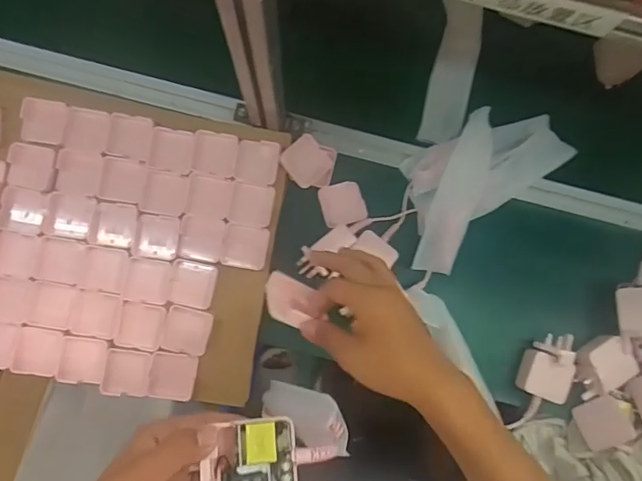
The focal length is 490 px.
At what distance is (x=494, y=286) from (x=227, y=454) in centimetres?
48.7

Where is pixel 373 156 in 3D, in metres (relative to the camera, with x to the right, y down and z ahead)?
(0.079, -0.125, 0.725)

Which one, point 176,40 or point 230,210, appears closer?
point 230,210

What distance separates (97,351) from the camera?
0.653 metres

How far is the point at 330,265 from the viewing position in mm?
506

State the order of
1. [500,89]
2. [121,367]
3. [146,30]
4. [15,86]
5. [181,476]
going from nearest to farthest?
[181,476] → [121,367] → [15,86] → [500,89] → [146,30]

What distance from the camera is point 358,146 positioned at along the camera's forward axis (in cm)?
73.2

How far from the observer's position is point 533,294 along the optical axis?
0.707 metres

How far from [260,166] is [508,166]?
14.28 inches

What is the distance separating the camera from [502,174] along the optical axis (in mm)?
715

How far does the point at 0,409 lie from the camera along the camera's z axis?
0.845m

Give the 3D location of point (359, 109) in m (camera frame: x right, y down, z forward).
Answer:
(0.058, -0.197, 0.729)

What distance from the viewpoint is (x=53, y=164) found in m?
0.680

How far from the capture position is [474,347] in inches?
28.20

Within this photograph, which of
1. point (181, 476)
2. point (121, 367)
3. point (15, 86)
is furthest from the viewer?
point (15, 86)

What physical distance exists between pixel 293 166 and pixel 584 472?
1.975 feet

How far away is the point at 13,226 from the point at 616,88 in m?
0.922

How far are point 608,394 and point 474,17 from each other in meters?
0.578

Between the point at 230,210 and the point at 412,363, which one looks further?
the point at 230,210

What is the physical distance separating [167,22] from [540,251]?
790 millimetres

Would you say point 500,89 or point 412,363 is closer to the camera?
point 412,363

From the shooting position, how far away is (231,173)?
26.90 inches

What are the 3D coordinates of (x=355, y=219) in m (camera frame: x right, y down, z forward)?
(0.050, -0.031, 0.704)
